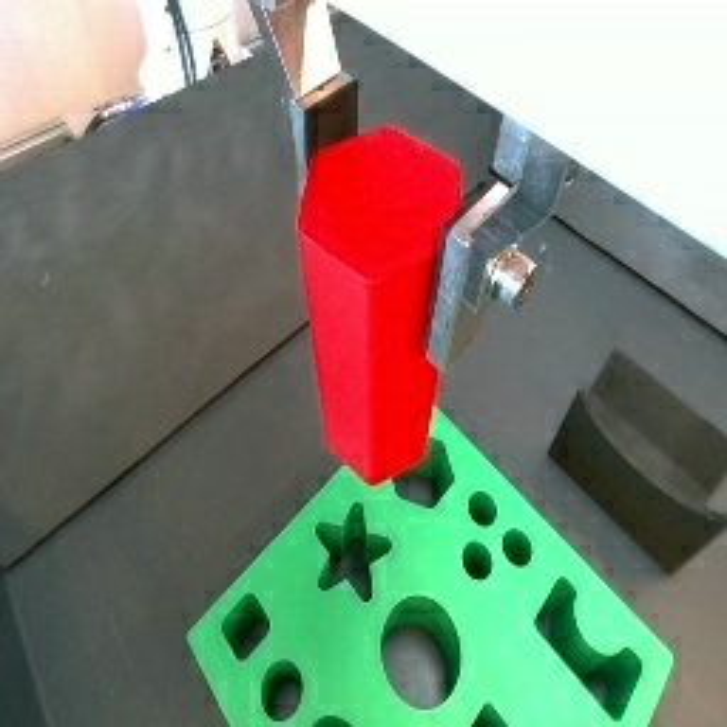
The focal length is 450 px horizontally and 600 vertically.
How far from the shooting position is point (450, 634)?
0.311 meters

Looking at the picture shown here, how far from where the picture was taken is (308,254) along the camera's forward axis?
12.5 centimetres

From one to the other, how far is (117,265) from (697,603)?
522 millimetres

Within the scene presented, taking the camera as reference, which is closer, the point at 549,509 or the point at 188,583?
the point at 188,583

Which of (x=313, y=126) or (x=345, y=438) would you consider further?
(x=345, y=438)

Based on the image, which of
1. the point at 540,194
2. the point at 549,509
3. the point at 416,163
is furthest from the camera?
the point at 549,509

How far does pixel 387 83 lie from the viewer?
0.530 metres

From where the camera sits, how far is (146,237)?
15.40 inches

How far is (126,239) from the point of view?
382 mm

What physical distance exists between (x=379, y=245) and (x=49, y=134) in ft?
2.994

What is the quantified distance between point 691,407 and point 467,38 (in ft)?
1.442

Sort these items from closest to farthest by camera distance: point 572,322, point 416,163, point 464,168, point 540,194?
point 540,194 → point 416,163 → point 572,322 → point 464,168

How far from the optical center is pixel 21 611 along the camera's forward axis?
0.348 meters

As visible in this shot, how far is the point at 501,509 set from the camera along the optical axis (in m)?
0.339

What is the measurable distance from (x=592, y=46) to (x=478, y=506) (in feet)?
1.045

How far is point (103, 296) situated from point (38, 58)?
598 mm

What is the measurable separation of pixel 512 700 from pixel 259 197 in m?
0.386

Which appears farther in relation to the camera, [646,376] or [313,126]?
[646,376]

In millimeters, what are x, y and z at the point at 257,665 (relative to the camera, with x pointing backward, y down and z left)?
(-286, 145, 63)

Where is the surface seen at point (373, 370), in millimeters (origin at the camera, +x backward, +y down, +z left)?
(-136, 1, -6)

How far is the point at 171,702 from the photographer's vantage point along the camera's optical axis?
1.046ft

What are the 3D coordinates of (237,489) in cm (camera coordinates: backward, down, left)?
(-40.0, 8.3, 10.6)

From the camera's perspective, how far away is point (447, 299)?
12.0cm
